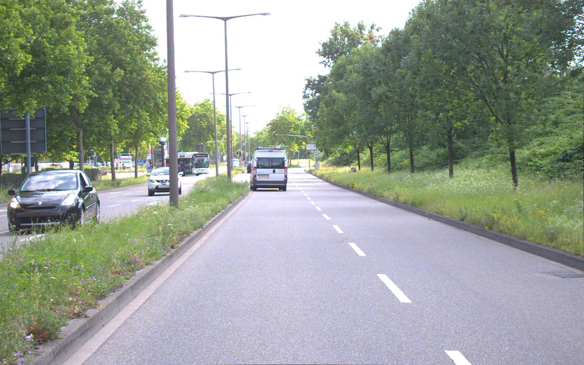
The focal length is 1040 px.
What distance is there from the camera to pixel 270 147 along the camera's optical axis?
6399 cm

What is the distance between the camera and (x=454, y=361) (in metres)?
8.24

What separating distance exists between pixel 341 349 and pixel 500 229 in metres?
14.2

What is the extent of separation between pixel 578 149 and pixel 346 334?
112 ft

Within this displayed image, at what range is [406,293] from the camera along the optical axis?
12446mm

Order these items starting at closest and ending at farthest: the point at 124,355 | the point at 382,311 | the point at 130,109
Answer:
the point at 124,355 → the point at 382,311 → the point at 130,109

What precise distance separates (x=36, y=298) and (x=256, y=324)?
2.22 m

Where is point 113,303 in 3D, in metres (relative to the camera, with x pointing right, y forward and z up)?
(-1.74, 10.31, -1.22)

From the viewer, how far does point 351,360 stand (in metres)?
8.21

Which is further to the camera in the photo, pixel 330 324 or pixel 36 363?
pixel 330 324

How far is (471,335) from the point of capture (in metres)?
9.61

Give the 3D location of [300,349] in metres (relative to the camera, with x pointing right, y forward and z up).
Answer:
(0.09, 8.66, -1.41)

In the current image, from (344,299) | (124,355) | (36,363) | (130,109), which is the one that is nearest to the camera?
(36,363)

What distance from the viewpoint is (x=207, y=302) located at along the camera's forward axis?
1157 cm

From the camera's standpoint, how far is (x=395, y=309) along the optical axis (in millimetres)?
11206

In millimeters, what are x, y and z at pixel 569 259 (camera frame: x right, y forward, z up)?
(4350, 16236, -1249)

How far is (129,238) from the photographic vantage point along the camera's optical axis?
15054 millimetres

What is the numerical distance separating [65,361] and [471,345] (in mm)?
3438

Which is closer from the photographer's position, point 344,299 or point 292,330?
point 292,330

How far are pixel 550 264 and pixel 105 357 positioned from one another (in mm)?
9823

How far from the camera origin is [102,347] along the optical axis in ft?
28.8

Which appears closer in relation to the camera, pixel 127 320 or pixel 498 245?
pixel 127 320

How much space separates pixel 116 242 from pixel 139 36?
6315 centimetres
